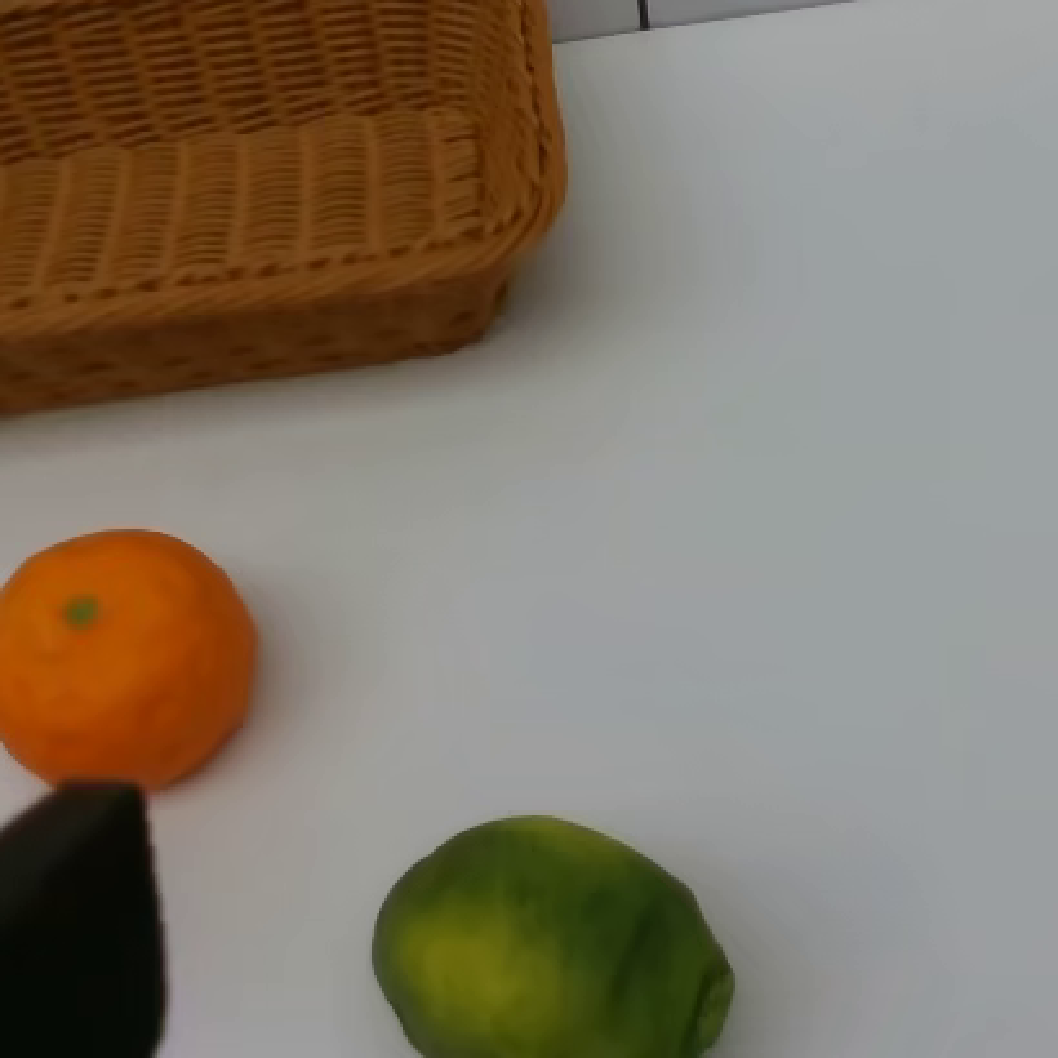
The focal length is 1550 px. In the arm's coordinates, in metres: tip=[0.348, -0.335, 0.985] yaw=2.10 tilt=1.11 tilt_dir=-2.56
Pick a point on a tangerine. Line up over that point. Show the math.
Tangerine: at (117, 656)
Going straight down, the gripper lands: below the picture
Gap right in the picture ≈ -0.168 m
Gap up in the picture ≈ 0.171 m
Picture right, in the arm's axes = (cos(yaw), sin(yaw)) = (cos(2.10), sin(2.10)) = (-0.505, 0.863)
Picture up, in the arm's axes = (-sin(yaw), cos(yaw)) = (-0.863, -0.505)
Move = gap right × picture right + gap up × picture up = -0.168 × (-0.505, 0.863) + 0.171 × (-0.863, -0.505) = (-0.063, -0.231) m
New position = tip + move = (0.348, -0.335) + (-0.063, -0.231) = (0.285, -0.566) m
Distance to move = √((-0.063)² + (-0.231)²) = 0.239 m
Lined up before the move (within 0.02 m)? 0.239 ≥ 0.02, so no
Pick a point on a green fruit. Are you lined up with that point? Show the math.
Green fruit: at (556, 943)
Going straight down, the gripper lands: below the picture
Gap right in the picture ≈ -0.047 m
Gap up in the picture ≈ 0.082 m
Picture right, in the arm's axes = (cos(yaw), sin(yaw)) = (cos(2.10), sin(2.10)) = (-0.505, 0.863)
Picture up, in the arm's axes = (-sin(yaw), cos(yaw)) = (-0.863, -0.505)
Move = gap right × picture right + gap up × picture up = -0.047 × (-0.505, 0.863) + 0.082 × (-0.863, -0.505) = (-0.047, -0.082) m
New position = tip + move = (0.348, -0.335) + (-0.047, -0.082) = (0.301, -0.417) m
Distance to move = √((-0.047)² + (-0.082)²) = 0.095 m
Lined up (within 0.02 m)? 0.095 ≥ 0.02, so no
